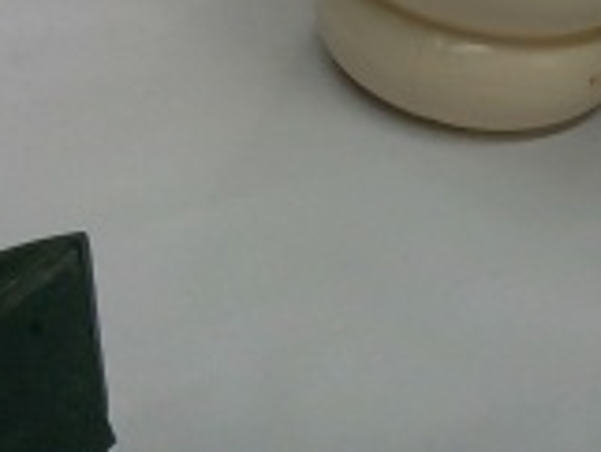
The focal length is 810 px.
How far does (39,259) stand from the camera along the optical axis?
0.276 ft

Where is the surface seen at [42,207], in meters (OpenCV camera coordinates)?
(-0.062, -0.005, 0.212)

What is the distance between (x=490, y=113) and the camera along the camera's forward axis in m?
0.227

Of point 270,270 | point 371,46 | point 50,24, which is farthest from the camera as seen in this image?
point 50,24

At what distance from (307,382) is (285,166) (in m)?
0.072

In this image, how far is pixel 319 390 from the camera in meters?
0.175

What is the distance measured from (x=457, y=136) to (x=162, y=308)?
103 mm

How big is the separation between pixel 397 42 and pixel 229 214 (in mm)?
68

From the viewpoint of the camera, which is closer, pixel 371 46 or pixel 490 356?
pixel 490 356

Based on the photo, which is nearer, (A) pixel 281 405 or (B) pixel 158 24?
(A) pixel 281 405

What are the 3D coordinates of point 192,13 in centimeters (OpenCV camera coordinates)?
(-3.5, -7.1, 28.1)

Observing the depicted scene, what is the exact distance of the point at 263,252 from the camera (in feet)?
0.668

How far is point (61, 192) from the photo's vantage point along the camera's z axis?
8.50 inches

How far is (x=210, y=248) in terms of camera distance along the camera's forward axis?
8.01 inches

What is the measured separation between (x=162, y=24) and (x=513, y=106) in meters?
0.120

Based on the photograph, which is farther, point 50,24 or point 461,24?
point 50,24

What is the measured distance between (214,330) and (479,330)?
61 mm

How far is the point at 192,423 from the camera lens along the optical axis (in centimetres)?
16.8

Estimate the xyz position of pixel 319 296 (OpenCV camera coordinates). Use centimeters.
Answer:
(0.5, 1.7, 19.3)

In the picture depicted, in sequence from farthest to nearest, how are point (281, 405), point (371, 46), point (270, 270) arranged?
point (371, 46) → point (270, 270) → point (281, 405)

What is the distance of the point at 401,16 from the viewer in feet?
0.734

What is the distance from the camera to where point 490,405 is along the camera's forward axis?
17.3 cm

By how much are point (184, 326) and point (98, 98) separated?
0.089 metres
